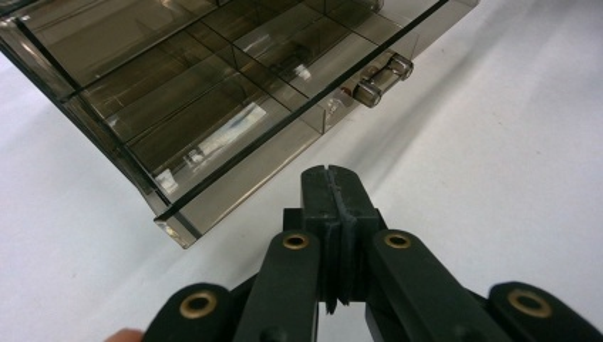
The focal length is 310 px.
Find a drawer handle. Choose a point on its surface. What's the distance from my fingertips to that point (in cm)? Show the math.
Where the fingertips would meet: pixel (327, 191), depth: about 11.4 cm
Drawer handle: pixel (380, 79), depth: about 14.5 cm
Ahead = object depth - fingertip depth = 14.5 - 11.4 = 3.1 cm
Right of the fingertips: about 2.7 cm
Down from the fingertips: about -5.1 cm
Straight-line distance = sqrt(ahead^2 + right^2 + down^2) = sqrt(3.1^2 + 2.7^2 + (-5.1)^2) = 6.6 cm
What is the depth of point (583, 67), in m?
0.209
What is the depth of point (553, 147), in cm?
17.5
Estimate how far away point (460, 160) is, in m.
0.175
